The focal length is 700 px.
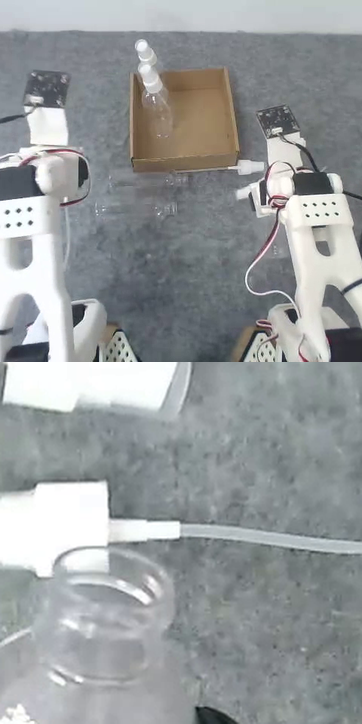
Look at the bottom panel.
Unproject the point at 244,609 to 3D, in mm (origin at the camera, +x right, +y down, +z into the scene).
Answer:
(17, 18, 194)

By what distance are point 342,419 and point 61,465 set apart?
0.075m

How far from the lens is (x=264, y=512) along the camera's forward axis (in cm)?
19.4

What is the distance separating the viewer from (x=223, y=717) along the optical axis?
133mm

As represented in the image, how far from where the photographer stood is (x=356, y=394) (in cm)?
19.8

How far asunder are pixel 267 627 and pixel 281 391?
0.206 feet

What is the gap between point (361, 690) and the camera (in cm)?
19.9

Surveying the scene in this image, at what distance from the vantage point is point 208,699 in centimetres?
19.3

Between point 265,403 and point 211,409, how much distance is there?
0.047 feet

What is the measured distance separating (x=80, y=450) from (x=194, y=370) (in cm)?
3.6

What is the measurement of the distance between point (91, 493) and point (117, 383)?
0.027m

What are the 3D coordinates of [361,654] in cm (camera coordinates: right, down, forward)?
(4.9, 3.1, 19.8)

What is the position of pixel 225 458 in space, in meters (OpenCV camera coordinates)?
(0.011, -0.022, 0.193)

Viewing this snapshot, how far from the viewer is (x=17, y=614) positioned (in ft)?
0.598

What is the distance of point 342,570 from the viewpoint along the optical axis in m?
0.197

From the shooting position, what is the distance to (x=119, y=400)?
0.174m

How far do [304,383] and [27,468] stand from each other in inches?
3.00

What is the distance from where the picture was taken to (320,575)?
0.645ft
